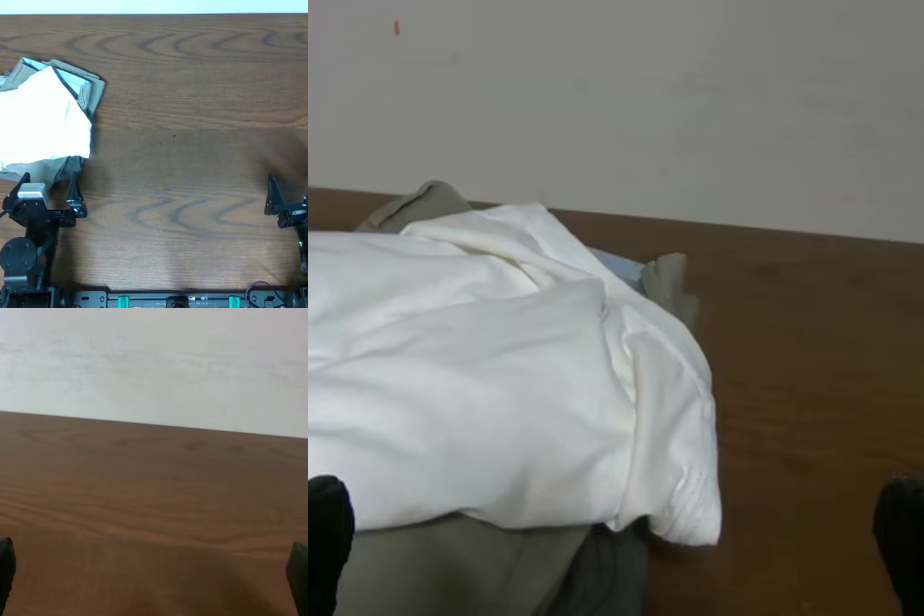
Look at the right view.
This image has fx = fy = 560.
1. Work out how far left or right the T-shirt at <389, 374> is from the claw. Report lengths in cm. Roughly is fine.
8 to the left
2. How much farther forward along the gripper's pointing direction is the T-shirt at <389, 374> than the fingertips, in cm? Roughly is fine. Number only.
11
